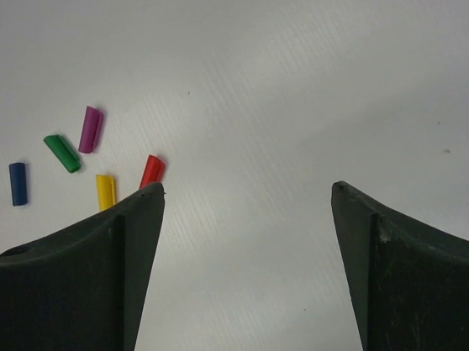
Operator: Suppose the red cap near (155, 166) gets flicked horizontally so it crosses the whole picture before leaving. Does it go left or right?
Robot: right
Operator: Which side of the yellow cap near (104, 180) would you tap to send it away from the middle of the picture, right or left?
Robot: right
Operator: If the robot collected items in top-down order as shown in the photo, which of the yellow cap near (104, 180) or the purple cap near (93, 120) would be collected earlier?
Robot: the purple cap
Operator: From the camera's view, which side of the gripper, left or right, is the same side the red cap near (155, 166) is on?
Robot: left
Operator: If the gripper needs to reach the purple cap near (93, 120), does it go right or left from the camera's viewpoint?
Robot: left
